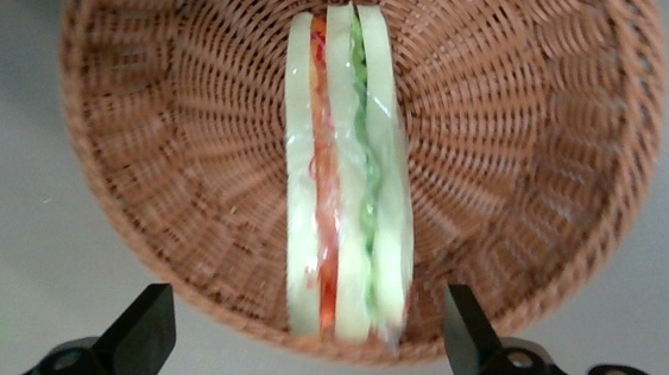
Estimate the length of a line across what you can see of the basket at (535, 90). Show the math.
Physical size ≈ 28.7 cm
Edges: (65, 109), (662, 109)
Size in pixels = 662 − 65 = 597 px
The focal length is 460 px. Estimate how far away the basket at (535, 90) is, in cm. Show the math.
Distance from the camera = focal length × physical size ÷ size in pixels = 460 × 28.7 ÷ 597 = 22.1 cm
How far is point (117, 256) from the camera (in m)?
0.352
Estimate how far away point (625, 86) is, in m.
0.194
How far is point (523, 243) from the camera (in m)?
0.255
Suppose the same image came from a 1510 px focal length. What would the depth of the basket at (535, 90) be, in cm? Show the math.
Distance from the camera = focal length × physical size ÷ size in pixels = 1510 × 28.7 ÷ 597 = 72.6 cm
